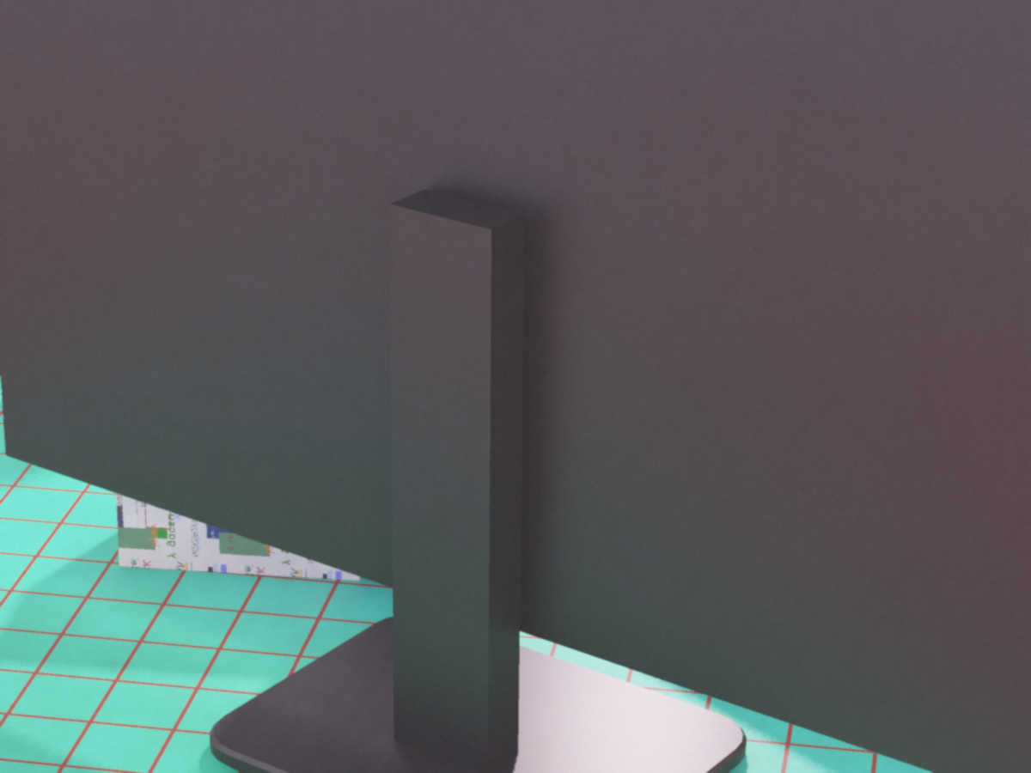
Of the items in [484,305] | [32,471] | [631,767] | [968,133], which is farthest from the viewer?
[32,471]

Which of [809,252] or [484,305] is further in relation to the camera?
[484,305]

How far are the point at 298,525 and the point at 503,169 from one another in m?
0.239

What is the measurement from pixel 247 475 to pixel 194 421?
0.039 metres

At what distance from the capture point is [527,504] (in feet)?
4.183

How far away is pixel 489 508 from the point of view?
125.3cm

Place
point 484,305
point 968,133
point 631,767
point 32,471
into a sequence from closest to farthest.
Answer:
point 968,133 → point 484,305 → point 631,767 → point 32,471

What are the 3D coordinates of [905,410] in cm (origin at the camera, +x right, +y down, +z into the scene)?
(15.9, 1.0, 113.9)

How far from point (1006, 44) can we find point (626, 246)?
0.205m

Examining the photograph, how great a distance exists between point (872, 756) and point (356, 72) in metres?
0.410

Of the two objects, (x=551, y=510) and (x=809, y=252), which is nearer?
(x=809, y=252)

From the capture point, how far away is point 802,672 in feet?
3.980

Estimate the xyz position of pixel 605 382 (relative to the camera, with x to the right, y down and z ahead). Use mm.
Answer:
(39, -2, 1226)

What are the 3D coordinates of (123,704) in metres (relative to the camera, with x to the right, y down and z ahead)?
(-0.194, 0.157, 1.385)

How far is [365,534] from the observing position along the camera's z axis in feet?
4.399

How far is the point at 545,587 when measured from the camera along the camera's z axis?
1.284 metres

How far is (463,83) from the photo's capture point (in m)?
1.219

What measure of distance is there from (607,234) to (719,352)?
2.78 inches

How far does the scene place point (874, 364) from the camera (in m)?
1.141

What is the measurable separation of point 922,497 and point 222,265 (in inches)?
14.81

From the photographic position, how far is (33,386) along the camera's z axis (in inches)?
56.98

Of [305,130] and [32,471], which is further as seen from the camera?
[32,471]

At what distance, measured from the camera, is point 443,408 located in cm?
125.0
